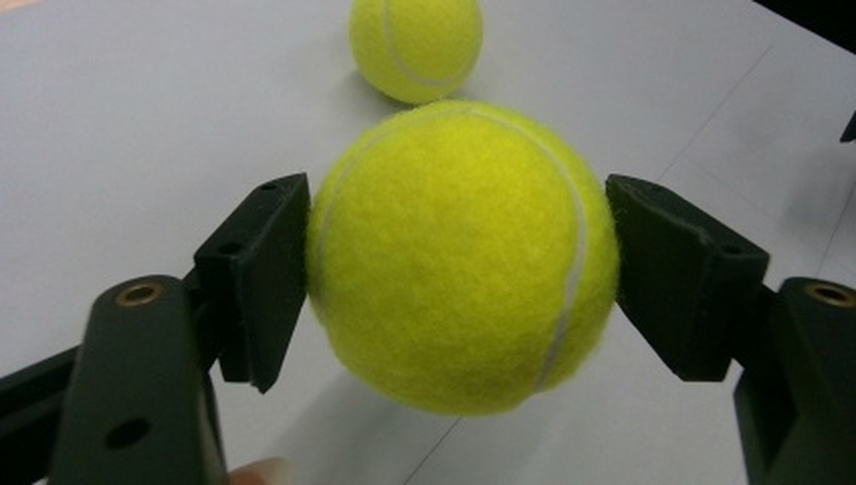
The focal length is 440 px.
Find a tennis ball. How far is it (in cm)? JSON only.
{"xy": [414, 35], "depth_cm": 19.4}
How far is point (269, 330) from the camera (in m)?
0.079
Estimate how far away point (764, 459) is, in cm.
6.3
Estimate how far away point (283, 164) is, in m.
0.203
